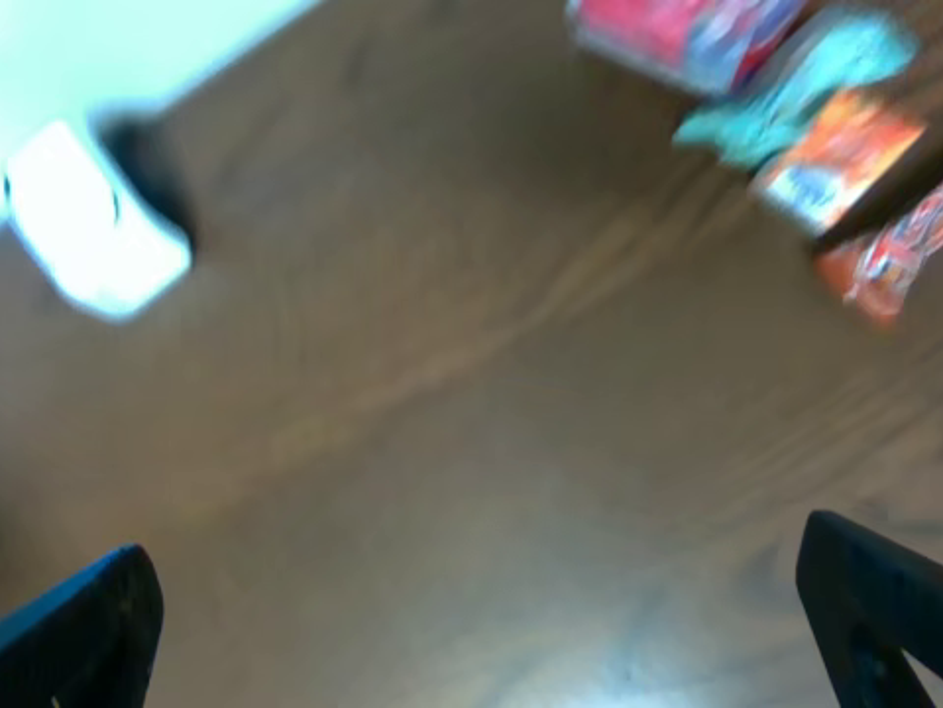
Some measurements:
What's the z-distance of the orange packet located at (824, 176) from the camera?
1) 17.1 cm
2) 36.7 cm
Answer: 2)
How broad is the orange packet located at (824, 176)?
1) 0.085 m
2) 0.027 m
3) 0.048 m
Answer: 3)
